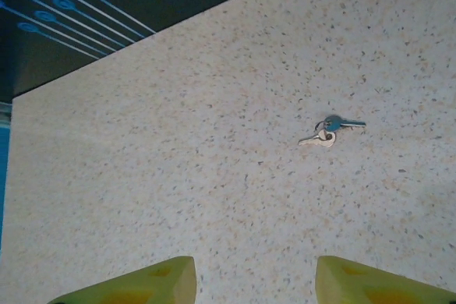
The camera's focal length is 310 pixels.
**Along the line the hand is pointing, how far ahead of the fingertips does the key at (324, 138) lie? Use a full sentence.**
Counting only the direction the gripper points, the key at (324, 138) is ahead of the jaw tips by 14.9 centimeters.

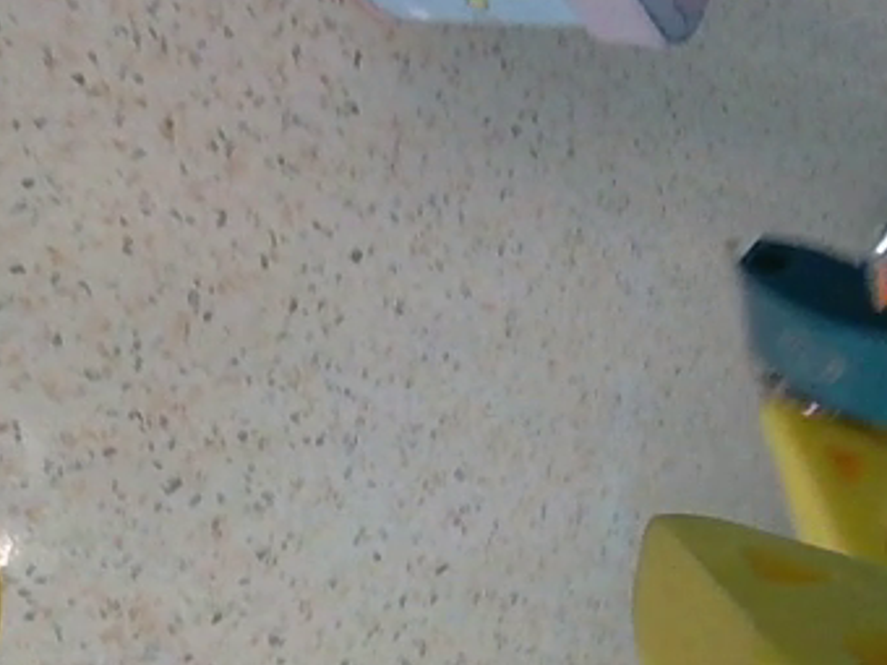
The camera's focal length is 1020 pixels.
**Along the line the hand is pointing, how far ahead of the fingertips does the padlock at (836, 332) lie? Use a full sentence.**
Counting only the direction the gripper points, the padlock at (836, 332) is ahead of the jaw tips by 4.9 centimeters.

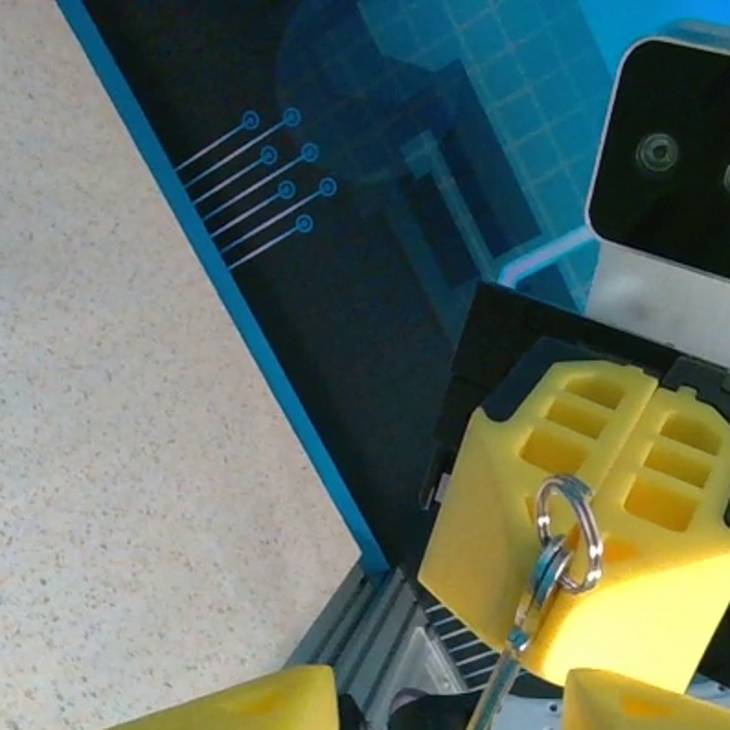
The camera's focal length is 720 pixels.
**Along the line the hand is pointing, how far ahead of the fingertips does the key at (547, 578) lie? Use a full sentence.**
Counting only the direction the gripper points, the key at (547, 578) is ahead of the jaw tips by 1.1 centimeters.

